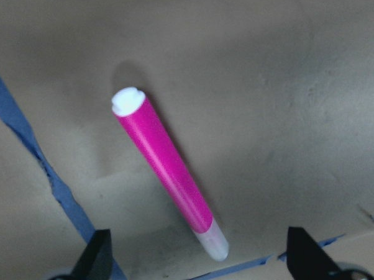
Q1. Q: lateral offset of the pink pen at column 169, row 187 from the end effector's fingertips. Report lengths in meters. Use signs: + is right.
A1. -0.016

